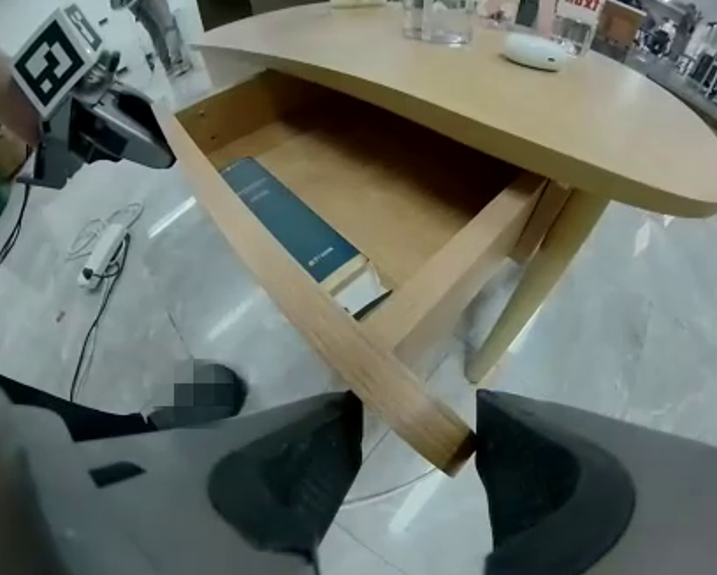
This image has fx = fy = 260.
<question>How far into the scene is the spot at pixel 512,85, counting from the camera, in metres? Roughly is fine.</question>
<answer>That's 0.13 m.</answer>
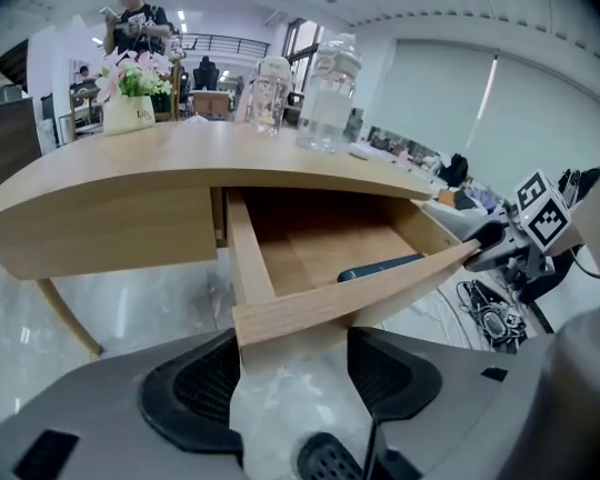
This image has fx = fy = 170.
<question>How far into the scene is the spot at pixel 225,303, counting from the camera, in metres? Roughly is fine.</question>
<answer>That's 0.48 m.</answer>
